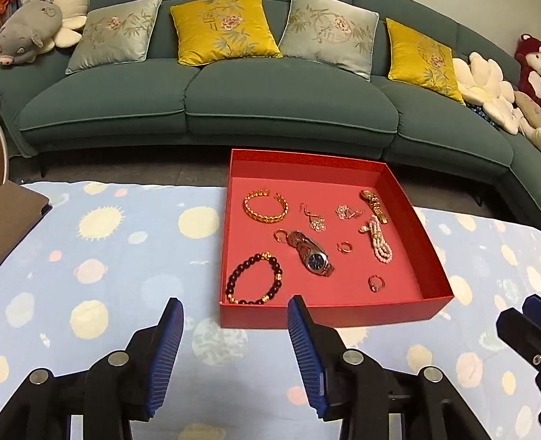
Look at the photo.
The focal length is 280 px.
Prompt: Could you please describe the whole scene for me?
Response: An open red box holding a watch, bracelets, rings and other jewellery sits on a table with a light blue spotted cover. Behind the table is a dark green sofa with yellow and pale floral cushions and some plush toys. Black gripper fingers reach in from the bottom of the view.

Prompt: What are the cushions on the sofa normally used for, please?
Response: Comfort and decoration when sitting.

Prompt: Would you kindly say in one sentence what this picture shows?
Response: The picture shows a gripper facing a red, open-topped container of jewellery on a spotted tablecloth, with a green sofa in the background.

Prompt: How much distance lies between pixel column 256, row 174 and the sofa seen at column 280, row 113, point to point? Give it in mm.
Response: approximately 470 millimeters

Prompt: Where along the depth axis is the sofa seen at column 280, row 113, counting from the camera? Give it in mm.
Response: approximately 800 millimeters

